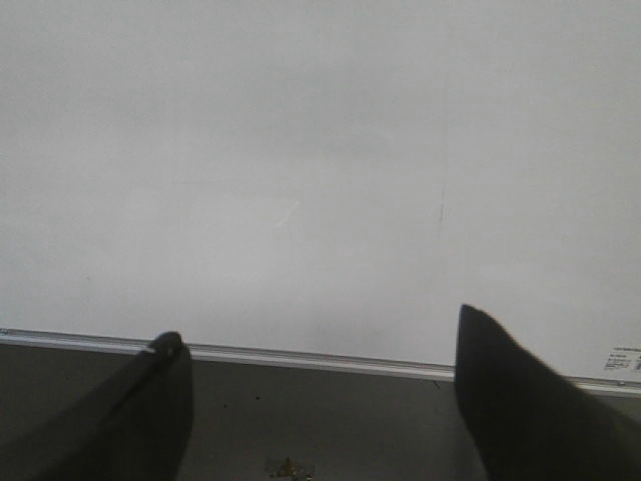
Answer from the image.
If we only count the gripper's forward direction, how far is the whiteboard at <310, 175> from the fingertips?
The whiteboard at <310, 175>: 22.6 cm.

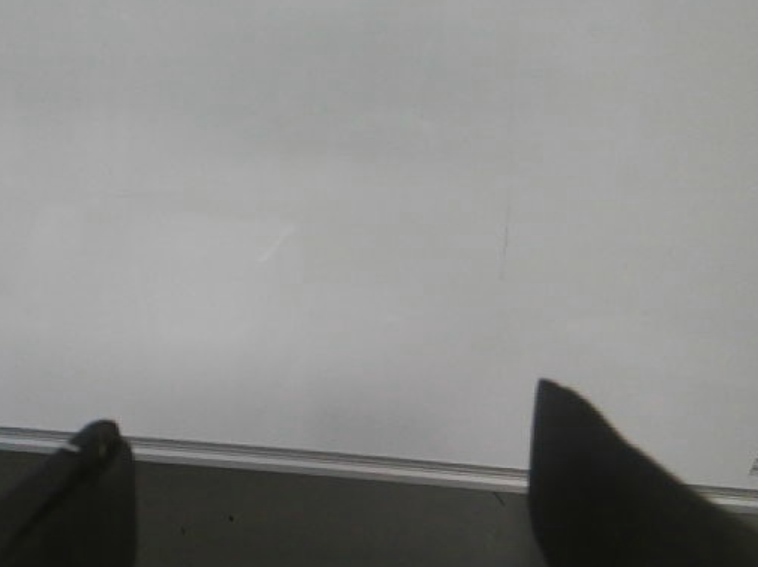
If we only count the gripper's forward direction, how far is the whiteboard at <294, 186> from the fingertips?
The whiteboard at <294, 186>: 22.7 cm.

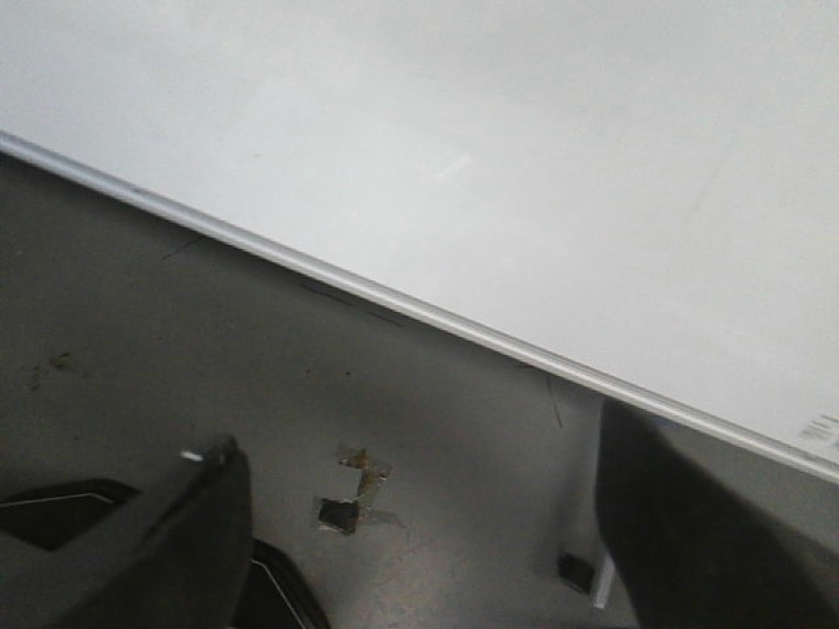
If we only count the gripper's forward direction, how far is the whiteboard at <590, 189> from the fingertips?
The whiteboard at <590, 189>: 27.9 cm.

